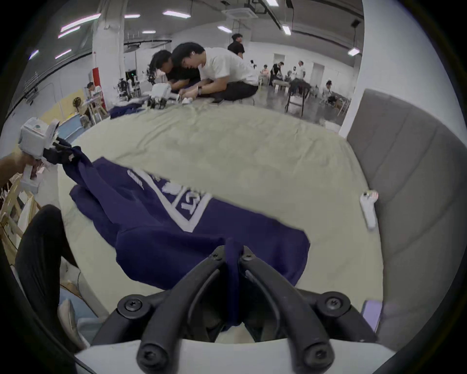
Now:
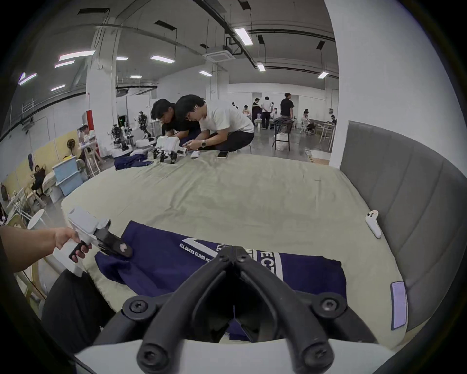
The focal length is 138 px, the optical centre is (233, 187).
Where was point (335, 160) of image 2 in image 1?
[344, 129]
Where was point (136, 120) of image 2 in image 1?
[143, 73]
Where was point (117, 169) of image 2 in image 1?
[111, 118]
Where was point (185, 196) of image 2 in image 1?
[155, 137]
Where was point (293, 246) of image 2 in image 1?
[241, 201]
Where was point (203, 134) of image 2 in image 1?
[202, 82]
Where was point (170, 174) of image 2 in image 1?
[154, 118]
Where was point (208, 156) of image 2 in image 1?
[199, 103]
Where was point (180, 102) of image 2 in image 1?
[177, 49]
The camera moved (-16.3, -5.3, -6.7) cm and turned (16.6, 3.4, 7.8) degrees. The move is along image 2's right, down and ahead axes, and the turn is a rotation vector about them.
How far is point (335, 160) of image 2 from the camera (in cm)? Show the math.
In image 1: (344, 129)
Lens distortion: too large to triangulate
Estimated depth ~ 110.6 cm
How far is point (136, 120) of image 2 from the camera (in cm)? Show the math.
In image 1: (143, 73)
Lens distortion: too large to triangulate
Estimated depth ~ 331.7 cm
